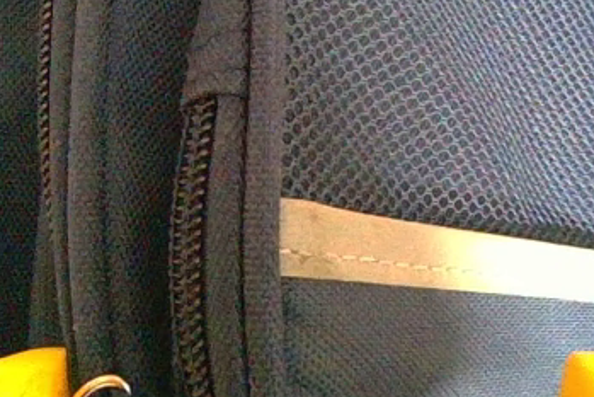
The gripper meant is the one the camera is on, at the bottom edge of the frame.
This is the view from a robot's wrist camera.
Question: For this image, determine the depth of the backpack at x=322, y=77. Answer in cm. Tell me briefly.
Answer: The camera is separated from the backpack by 9.0cm.

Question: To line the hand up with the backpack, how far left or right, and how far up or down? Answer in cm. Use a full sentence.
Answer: The lateral and vertical move bringing the gripper in line with the backpack is 0.0cm left and 3.9cm up.

